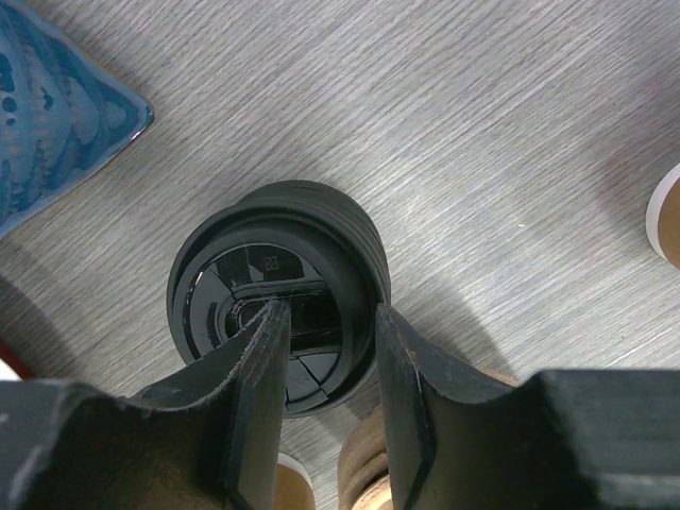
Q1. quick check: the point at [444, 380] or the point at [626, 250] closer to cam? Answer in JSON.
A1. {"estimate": "point at [444, 380]"}

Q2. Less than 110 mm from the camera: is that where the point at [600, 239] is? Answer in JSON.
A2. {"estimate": false}

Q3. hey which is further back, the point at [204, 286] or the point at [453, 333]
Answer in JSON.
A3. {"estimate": "point at [453, 333]"}

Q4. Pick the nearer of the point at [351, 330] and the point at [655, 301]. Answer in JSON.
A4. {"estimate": "point at [351, 330]"}

